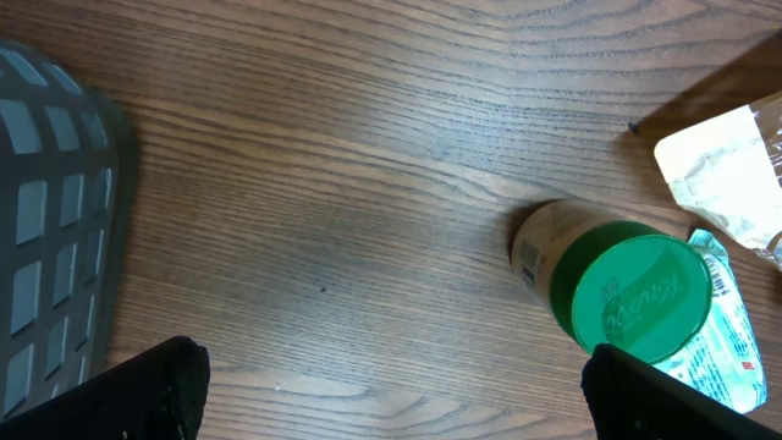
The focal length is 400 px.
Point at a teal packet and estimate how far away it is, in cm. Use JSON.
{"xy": [717, 366], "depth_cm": 24.8}
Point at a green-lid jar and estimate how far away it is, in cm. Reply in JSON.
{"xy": [617, 276], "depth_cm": 17.5}
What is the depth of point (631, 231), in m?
0.176
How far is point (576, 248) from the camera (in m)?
0.187
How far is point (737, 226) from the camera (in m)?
0.225
